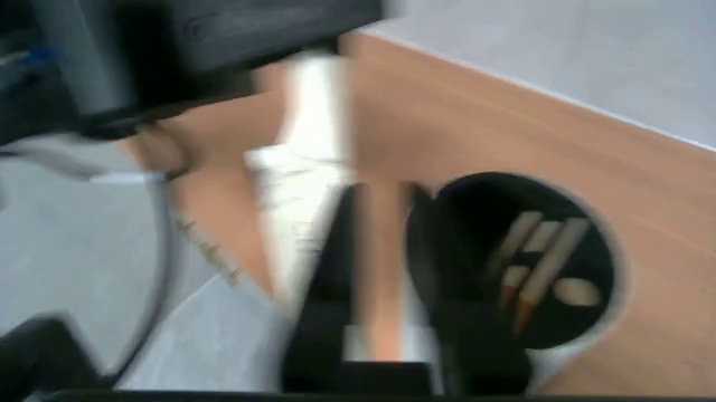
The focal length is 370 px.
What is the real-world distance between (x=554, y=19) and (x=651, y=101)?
185 mm

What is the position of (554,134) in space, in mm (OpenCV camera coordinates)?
(314, -99, 570)

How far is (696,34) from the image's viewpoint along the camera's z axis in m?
0.449

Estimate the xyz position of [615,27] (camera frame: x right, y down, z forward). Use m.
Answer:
(0.363, -0.236, 0.501)

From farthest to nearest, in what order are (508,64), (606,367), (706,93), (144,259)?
(144,259)
(508,64)
(706,93)
(606,367)

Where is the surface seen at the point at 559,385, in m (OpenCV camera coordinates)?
(0.201, 0.184, 0.352)

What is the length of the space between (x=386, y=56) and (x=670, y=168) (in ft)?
1.722

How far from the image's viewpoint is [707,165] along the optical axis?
49.8 cm

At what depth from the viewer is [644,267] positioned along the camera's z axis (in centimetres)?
41.8

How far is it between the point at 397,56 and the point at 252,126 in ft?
1.101

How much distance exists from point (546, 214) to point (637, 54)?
0.401 meters

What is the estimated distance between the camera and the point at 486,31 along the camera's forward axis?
0.639 m

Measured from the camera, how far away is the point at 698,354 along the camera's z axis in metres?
0.355

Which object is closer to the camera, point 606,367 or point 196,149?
point 606,367

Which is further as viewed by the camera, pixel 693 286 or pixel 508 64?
pixel 508 64

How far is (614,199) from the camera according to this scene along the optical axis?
0.481 m

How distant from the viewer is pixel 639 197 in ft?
1.572

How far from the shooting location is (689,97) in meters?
0.493

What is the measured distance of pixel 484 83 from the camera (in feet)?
2.208

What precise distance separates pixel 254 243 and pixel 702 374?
50.6 centimetres

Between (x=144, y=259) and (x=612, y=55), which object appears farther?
(x=144, y=259)

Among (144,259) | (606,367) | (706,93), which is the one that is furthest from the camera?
(144,259)

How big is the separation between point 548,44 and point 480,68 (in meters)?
0.137
